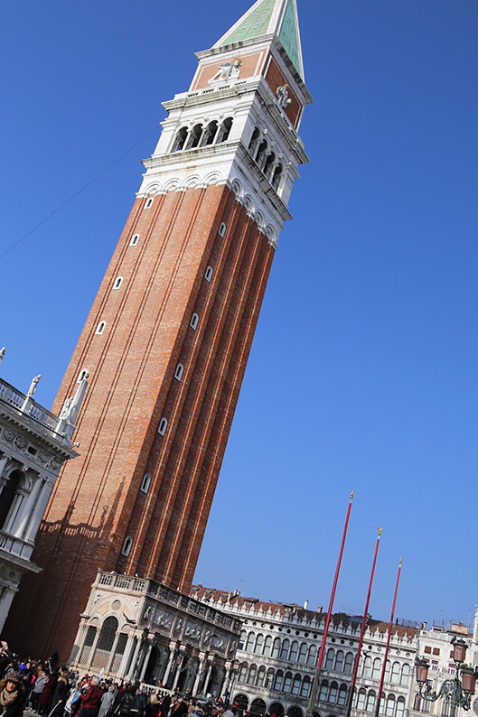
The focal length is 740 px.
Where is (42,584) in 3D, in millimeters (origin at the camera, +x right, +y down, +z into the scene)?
(-9111, 10415, 35317)

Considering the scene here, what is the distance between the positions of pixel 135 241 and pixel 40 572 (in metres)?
20.0

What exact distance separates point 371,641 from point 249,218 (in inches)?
1668

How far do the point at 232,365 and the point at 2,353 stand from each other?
59.3 ft

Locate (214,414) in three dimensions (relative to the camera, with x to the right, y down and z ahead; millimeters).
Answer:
(-1385, 3162, 42538)

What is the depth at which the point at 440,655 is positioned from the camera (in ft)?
213

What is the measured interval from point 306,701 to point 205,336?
40224 millimetres

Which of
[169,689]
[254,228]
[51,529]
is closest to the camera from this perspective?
[169,689]

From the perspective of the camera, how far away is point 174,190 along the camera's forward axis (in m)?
45.2

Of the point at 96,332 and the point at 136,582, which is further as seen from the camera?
the point at 96,332

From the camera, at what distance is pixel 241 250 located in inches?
1777

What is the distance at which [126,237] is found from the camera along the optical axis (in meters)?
45.4

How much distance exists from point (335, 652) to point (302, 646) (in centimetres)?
308

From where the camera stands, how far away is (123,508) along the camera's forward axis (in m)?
35.2

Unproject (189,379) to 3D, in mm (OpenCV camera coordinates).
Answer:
(-2666, 1101, 40059)

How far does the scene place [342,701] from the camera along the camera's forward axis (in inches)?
2655

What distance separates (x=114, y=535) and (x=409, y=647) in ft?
140

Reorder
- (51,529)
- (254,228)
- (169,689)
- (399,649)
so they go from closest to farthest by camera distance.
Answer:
(169,689) < (51,529) < (254,228) < (399,649)

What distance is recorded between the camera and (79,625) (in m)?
33.0

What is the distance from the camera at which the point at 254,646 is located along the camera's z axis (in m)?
72.1

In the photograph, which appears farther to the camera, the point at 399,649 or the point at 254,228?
the point at 399,649

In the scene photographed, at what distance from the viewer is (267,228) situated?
158ft

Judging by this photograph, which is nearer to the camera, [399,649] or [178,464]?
[178,464]
